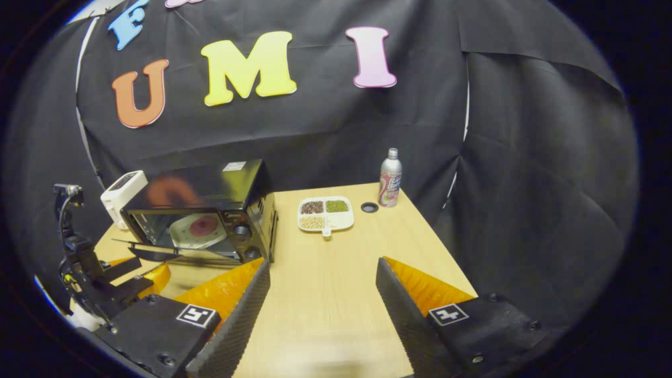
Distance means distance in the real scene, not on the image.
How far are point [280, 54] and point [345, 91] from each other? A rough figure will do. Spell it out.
eleven inches
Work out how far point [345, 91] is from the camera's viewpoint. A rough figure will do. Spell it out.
twenty-six inches
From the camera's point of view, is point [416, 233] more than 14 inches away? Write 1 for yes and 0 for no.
1
